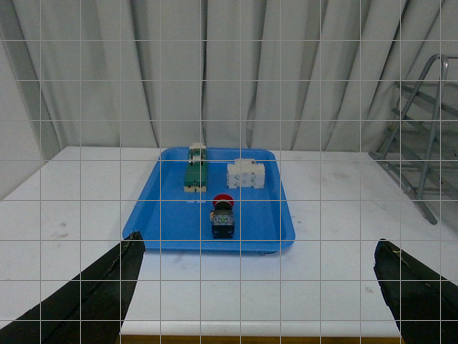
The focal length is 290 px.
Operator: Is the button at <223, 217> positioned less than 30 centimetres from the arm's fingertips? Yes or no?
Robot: no
